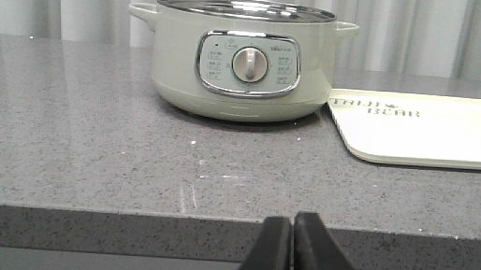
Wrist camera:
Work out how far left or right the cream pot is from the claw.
0.048 m to the left
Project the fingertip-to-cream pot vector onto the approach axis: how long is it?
about 0.397 m
